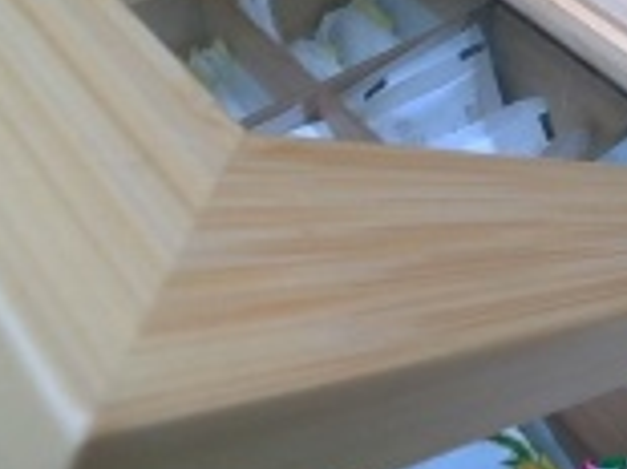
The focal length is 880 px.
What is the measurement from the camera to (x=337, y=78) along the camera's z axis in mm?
262

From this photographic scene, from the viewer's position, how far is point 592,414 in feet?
0.683

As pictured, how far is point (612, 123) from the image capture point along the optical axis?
0.254m

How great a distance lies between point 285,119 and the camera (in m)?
0.257

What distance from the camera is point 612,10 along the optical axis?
390 millimetres
